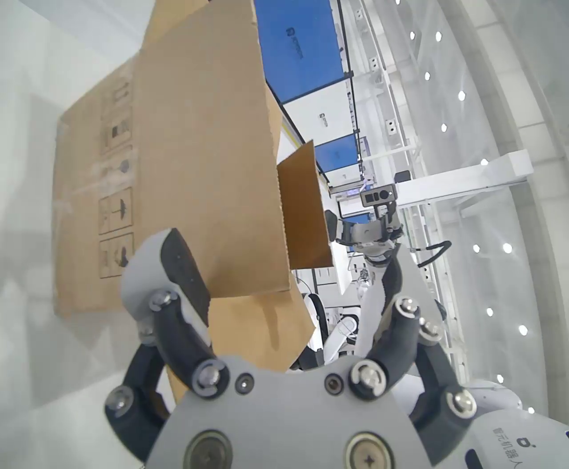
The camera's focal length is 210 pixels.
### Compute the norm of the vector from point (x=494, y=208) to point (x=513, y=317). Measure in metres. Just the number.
2.63

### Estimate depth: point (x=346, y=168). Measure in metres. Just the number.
5.17

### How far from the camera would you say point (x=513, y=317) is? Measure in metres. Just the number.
4.59

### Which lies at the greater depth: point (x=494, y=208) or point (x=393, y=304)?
point (x=494, y=208)

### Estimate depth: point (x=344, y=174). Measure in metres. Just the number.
5.46

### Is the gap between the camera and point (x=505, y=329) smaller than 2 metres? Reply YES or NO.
NO

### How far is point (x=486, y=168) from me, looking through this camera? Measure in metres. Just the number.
4.17

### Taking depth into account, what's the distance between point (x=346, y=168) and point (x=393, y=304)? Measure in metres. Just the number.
5.50

